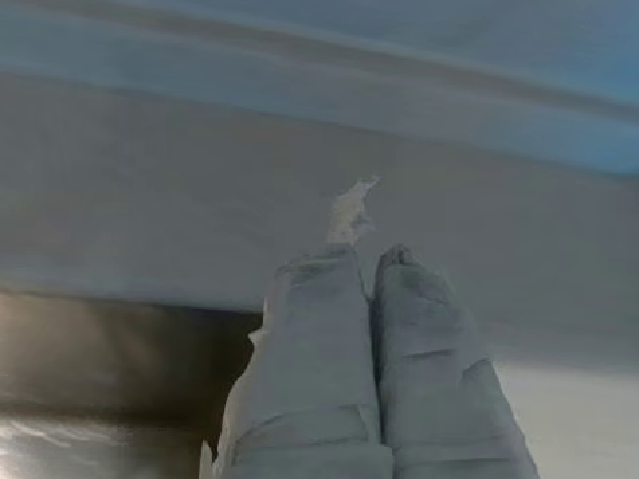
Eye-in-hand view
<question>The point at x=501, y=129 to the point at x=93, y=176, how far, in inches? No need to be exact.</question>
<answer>7 inches.</answer>
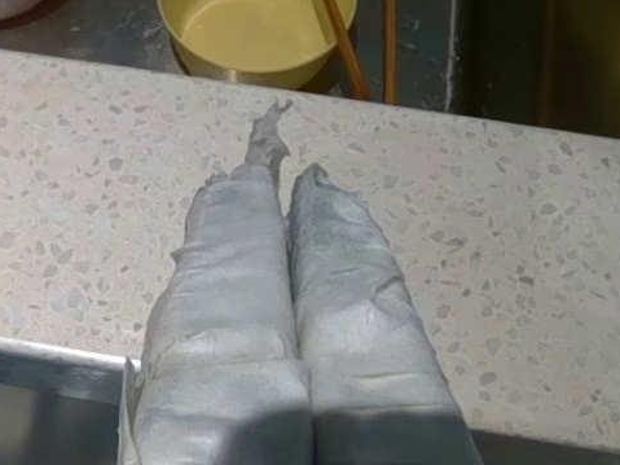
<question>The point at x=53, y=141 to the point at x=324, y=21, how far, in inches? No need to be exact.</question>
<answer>13 inches.</answer>
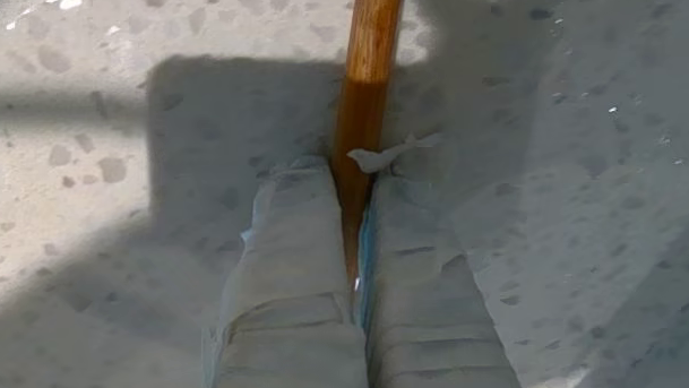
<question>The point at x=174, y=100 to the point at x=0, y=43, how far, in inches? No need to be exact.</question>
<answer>1 inch.</answer>
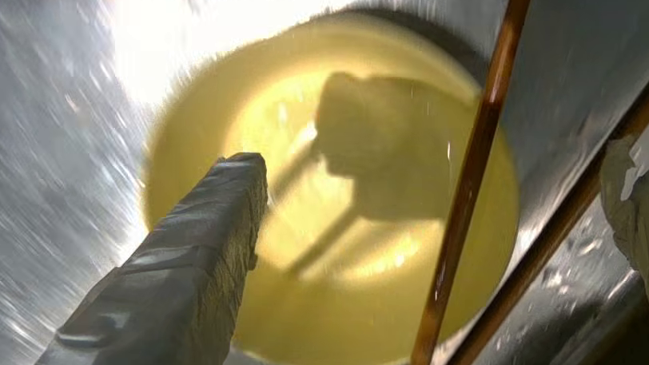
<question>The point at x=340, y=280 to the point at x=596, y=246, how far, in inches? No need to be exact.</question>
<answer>4 inches.</answer>
